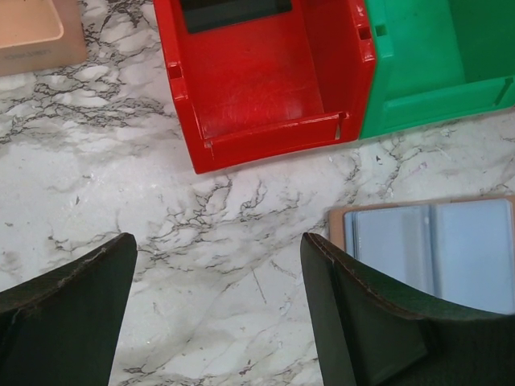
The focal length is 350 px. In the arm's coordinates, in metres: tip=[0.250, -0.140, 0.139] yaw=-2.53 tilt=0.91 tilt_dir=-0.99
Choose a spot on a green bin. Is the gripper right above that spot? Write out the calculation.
Green bin: pixel (464, 48)
Where the gripper would land: (219, 227)
Offset right in the image ≈ 0.198 m
Offset up in the image ≈ 0.142 m
Image right, in the arm's axes = (cos(yaw), sin(yaw)) = (cos(-2.53), sin(-2.53)) = (-0.819, -0.574)
Image up, in the arm's axes = (-sin(yaw), cos(yaw)) = (0.574, -0.819)
Move = offset right × image right + offset up × image up = 0.198 × (-0.819, -0.574) + 0.142 × (0.574, -0.819) = (-0.081, -0.230) m
Goal = tip + move = (0.250, -0.140) + (-0.081, -0.230) = (0.169, -0.370) m
Length of the move = √((-0.081)² + (-0.230)²) = 0.244 m
Lined up (within 0.02 m)? 0.244 ≥ 0.02, so no
